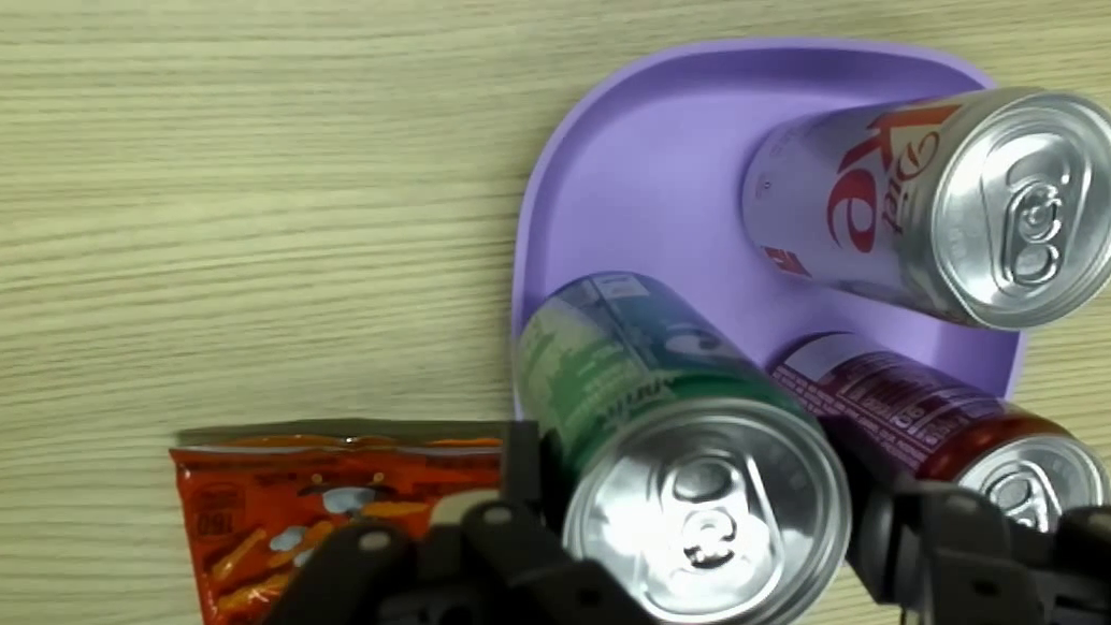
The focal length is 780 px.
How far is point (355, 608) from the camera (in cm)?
10.1
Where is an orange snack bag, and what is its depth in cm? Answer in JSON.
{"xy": [277, 487], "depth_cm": 25.8}
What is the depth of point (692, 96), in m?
0.259
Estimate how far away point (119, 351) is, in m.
0.260
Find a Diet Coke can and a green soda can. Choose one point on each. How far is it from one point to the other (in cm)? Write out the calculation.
Diet Coke can: at (946, 205), depth ~ 17.8 cm
Green soda can: at (707, 508), depth ~ 14.6 cm
Gap in the image plane ~ 8.8 cm
Depth gap = 17.8 - 14.6 = 3.2 cm
Straight-line distance = sqrt(gap in the image plane**2 + depth gap**2) = sqrt(8.8**2 + 3.2**2) = 9.4 cm
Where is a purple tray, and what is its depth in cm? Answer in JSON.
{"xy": [631, 197], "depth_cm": 26.8}
